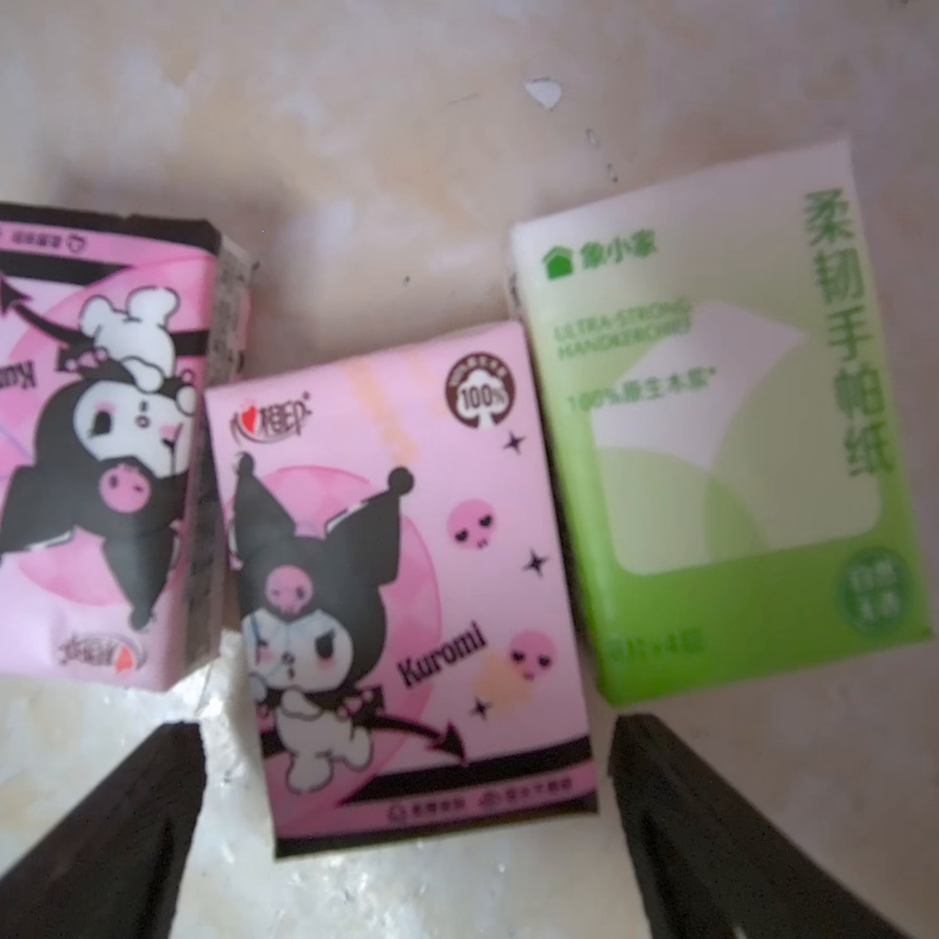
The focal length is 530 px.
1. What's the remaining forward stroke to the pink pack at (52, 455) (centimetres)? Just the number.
1.3
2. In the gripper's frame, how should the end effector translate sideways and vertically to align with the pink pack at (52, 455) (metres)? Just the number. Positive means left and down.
0.056, -0.051
